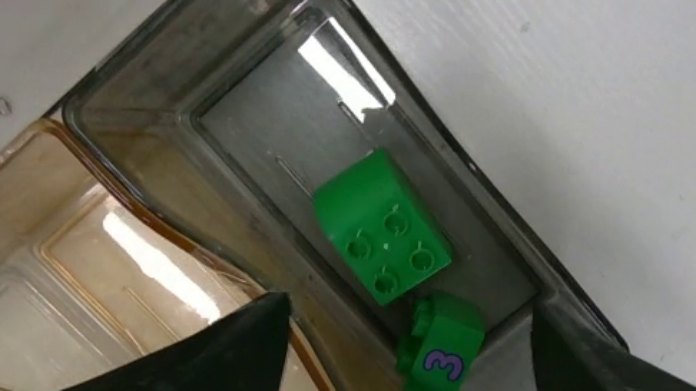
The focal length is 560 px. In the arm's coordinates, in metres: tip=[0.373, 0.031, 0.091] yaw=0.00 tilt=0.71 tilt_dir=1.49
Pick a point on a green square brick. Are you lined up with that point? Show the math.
Green square brick: at (384, 242)
Where the gripper would land, going straight down: (402, 268)
Gap right in the image ≈ -0.007 m
Gap up in the image ≈ 0.009 m
Image right, in the arm's axes = (cos(yaw), sin(yaw)) = (cos(0.00), sin(0.00)) = (1.000, 0.000)
Image up, in the arm's axes = (-sin(yaw), cos(yaw)) = (0.000, 1.000)
Move = gap right × image right + gap up × image up = -0.007 × (1.000, 0.000) + 0.009 × (0.000, 1.000) = (-0.007, 0.009) m
Goal = tip + move = (0.373, 0.031) + (-0.007, 0.009) = (0.366, 0.040) m
Length of the move = √((-0.007)² + 0.009²) = 0.011 m
Lined up (within 0.02 m)? 0.011 < 0.02, so yes
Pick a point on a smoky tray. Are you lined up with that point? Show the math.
Smoky tray: at (229, 72)
Where the gripper would land, going straight down: (402, 268)
Gap right in the image ≈ -0.063 m
Gap up in the image ≈ 0.070 m
Image right, in the arm's axes = (cos(yaw), sin(yaw)) = (cos(0.00), sin(0.00)) = (1.000, 0.000)
Image up, in the arm's axes = (-sin(yaw), cos(yaw)) = (0.000, 1.000)
Move = gap right × image right + gap up × image up = -0.063 × (1.000, 0.000) + 0.070 × (0.000, 1.000) = (-0.063, 0.070) m
Goal = tip + move = (0.373, 0.031) + (-0.063, 0.070) = (0.310, 0.101) m
Length of the move = √((-0.063)² + 0.070²) = 0.094 m
Lined up (within 0.02 m)? 0.094 ≥ 0.02, so no
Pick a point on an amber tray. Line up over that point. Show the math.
Amber tray: at (186, 315)
Where the gripper would land, going straight down: (402, 268)
Gap right in the image ≈ -0.087 m
Gap up in the image ≈ -0.025 m
Image right, in the arm's axes = (cos(yaw), sin(yaw)) = (cos(0.00), sin(0.00)) = (1.000, 0.000)
Image up, in the arm's axes = (-sin(yaw), cos(yaw)) = (0.000, 1.000)
Move = gap right × image right + gap up × image up = -0.087 × (1.000, 0.000) + (-0.025) × (0.000, 1.000) = (-0.087, -0.025) m
Goal = tip + move = (0.373, 0.031) + (-0.087, -0.025) = (0.286, 0.006) m
Length of the move = √((-0.087)² + (-0.025)²) = 0.091 m
Lined up already (within 0.02 m)? 0.091 ≥ 0.02, so no
